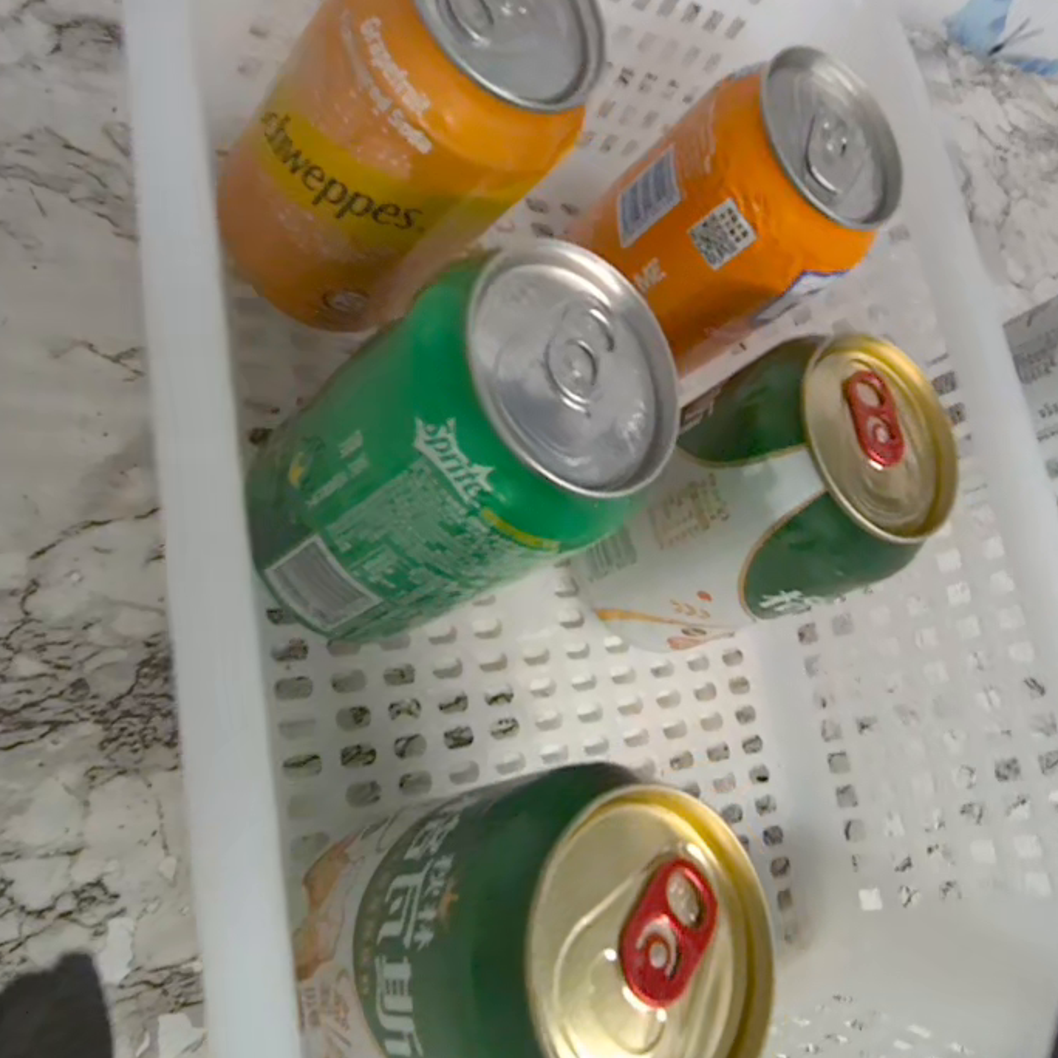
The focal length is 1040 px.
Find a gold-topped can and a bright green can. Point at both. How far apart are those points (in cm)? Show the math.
Gold-topped can: at (535, 952), depth ~ 16.2 cm
Bright green can: at (484, 436), depth ~ 19.7 cm
Offset in the image plane ~ 7.6 cm
Depth offset = 19.7 - 16.2 = 3.5 cm
Straight-line distance = sqrt(offset in the image plane**2 + depth offset**2) = sqrt(7.6**2 + 3.5**2) = 8.4 cm
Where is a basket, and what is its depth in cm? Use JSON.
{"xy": [896, 740], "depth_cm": 34.0}
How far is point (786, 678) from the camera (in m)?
0.367
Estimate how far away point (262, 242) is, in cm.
27.5
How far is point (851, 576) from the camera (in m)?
0.259
